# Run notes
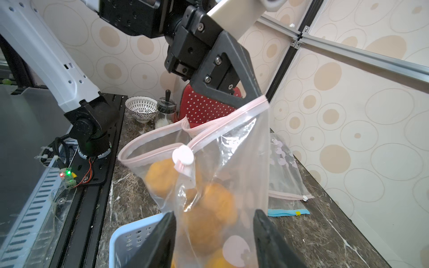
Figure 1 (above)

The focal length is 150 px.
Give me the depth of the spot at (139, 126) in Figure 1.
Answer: 20.9 inches
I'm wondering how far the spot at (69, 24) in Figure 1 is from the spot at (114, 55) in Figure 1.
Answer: 5.1 inches
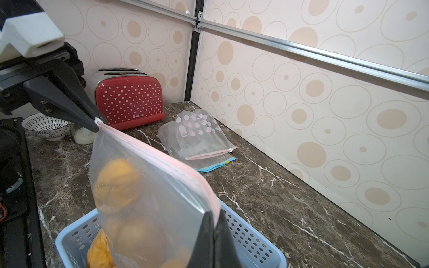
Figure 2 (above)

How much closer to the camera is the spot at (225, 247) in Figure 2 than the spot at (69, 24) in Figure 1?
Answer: 15.7 inches
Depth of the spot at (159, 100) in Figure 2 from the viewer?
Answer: 26.1 inches
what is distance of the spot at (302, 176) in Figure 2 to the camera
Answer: 25.9 inches
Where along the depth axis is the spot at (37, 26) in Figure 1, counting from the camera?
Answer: 9.9 inches
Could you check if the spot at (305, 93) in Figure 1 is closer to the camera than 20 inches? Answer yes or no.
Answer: no
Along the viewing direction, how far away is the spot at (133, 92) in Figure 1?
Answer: 25.3 inches
